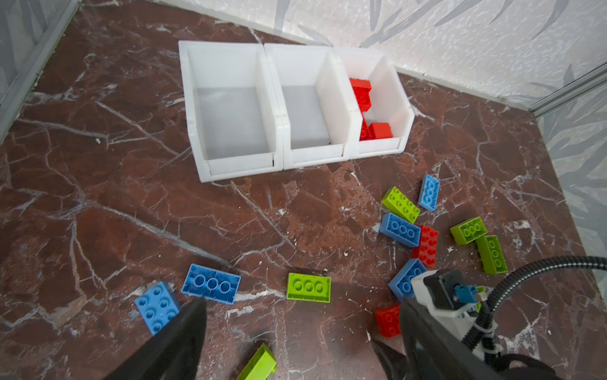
- Suppose this photo were printed on window glass so it reads correctly from indoors. Seen from outdoors, is the blue brick at pixel column 207, row 282 to the right or left of the red lego at pixel column 386, row 315?
[A] right
[B] left
- A
- If a vertical line is drawn on the image halfway between the blue brick at pixel column 207, row 282 and the lime green brick at pixel column 308, row 288, is the blue brick at pixel column 207, row 282 to its right or left?
[A] right
[B] left
- B
